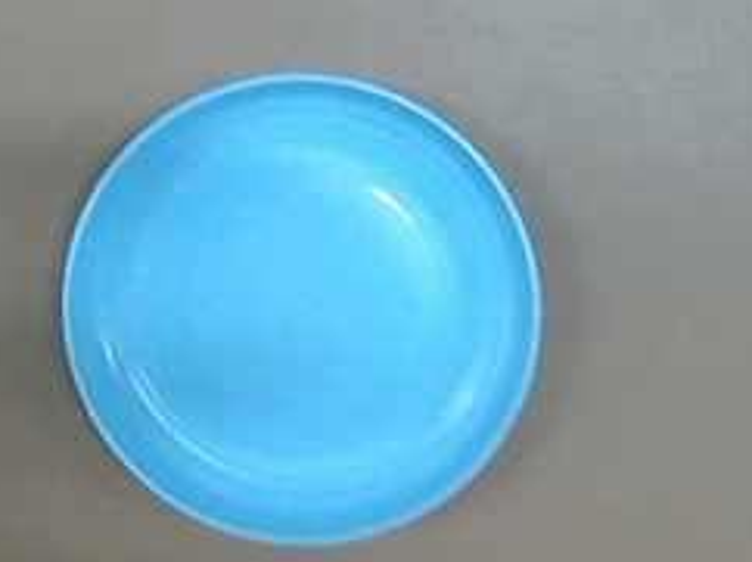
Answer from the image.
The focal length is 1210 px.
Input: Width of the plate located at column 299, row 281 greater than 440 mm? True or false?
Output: false
